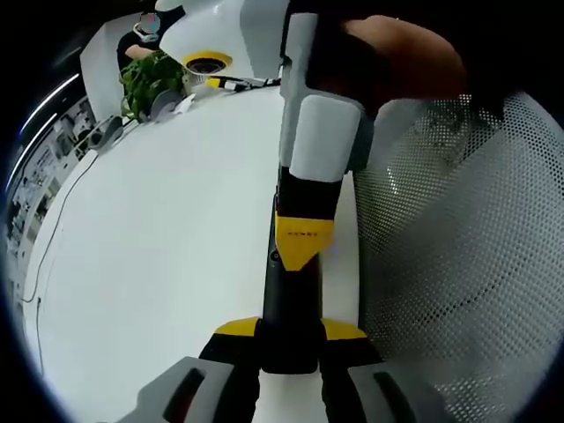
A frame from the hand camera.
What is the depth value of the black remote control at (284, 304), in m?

0.11 m, roughly.

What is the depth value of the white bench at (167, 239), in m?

0.16 m, roughly.

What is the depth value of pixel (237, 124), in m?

0.29 m, roughly.

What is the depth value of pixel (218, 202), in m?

0.19 m, roughly.

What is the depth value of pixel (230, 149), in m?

0.24 m, roughly.

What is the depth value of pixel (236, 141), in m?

0.26 m, roughly.

